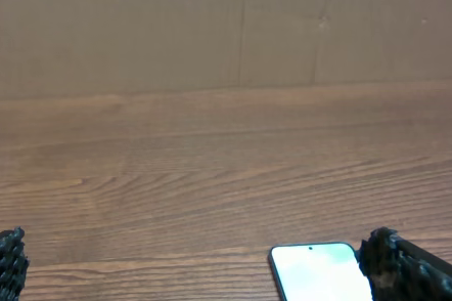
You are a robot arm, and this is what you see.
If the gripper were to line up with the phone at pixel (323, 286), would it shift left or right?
The answer is right.

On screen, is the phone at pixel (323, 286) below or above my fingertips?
In the 2D image, the phone at pixel (323, 286) is below the fingertips.

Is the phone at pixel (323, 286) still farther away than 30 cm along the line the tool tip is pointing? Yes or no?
No.

